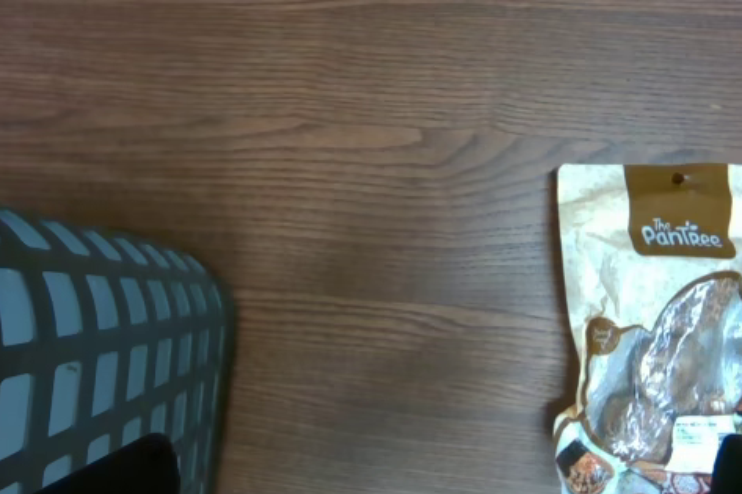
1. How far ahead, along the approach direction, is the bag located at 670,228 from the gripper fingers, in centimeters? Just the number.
23.5
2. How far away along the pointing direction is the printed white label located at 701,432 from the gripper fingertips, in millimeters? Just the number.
181
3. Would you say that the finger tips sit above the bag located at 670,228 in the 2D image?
no
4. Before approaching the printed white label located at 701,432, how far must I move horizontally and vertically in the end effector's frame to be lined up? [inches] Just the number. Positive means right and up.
(6.7, -6.2)
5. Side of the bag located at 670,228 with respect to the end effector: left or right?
right
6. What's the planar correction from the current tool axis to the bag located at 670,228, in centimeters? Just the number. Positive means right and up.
(14.8, -3.8)
